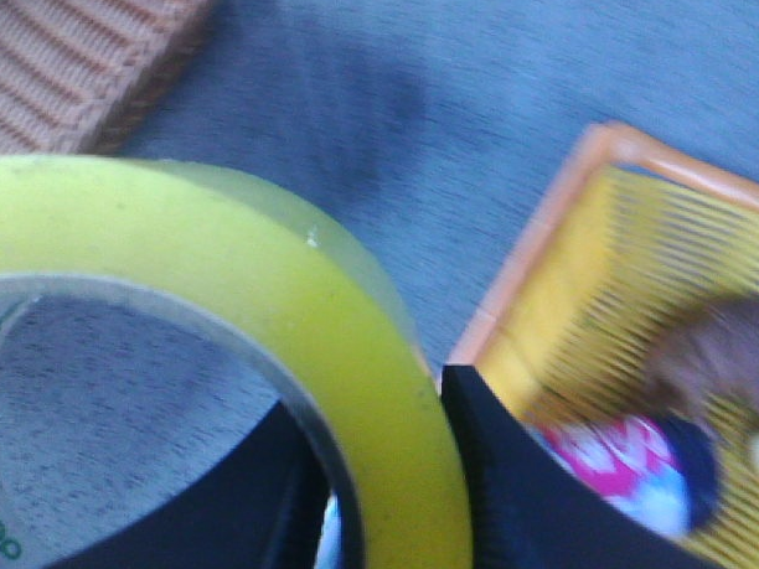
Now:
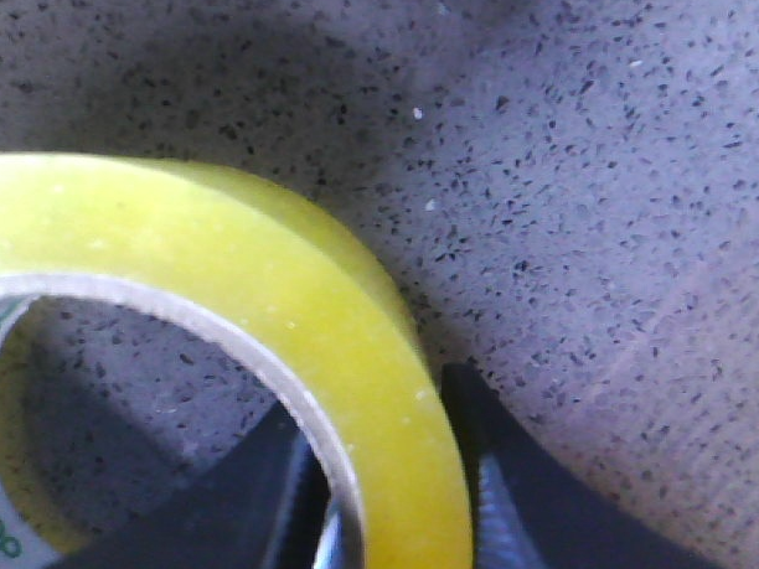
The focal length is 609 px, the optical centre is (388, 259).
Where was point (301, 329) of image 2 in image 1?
moved
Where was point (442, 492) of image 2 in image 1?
moved
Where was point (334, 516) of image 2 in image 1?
moved
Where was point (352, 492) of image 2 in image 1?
moved
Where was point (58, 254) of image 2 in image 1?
moved
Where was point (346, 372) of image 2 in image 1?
moved
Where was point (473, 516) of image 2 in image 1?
on the gripper
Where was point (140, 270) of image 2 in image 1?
moved
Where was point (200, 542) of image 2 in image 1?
on the gripper
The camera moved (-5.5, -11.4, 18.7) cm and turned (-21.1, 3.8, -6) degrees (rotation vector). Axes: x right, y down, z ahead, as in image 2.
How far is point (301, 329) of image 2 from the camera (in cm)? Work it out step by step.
Match in image 1: it moved, so can't triangulate
Depth by eye ≈ 7.5 cm
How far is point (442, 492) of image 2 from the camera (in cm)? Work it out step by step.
Match in image 1: it moved, so can't triangulate
Depth by eye ≈ 7.9 cm
